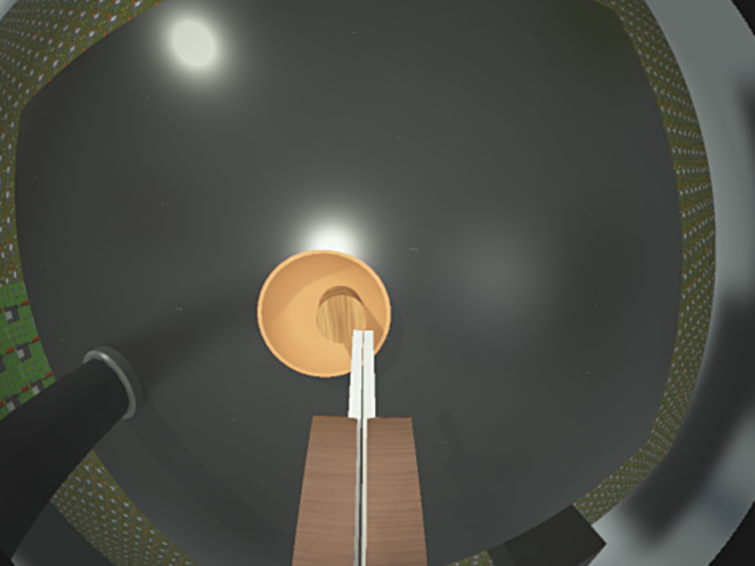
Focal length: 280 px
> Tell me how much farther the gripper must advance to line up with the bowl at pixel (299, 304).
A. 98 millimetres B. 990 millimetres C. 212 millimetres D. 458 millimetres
A
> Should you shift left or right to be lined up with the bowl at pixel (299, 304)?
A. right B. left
B
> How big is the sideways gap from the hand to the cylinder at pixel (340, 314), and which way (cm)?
left: 1.6 centimetres
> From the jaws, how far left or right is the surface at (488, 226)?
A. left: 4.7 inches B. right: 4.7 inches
B
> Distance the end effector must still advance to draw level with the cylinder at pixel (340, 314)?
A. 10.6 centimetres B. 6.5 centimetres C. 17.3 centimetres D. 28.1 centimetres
B
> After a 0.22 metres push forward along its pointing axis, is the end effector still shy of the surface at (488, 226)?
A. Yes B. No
B
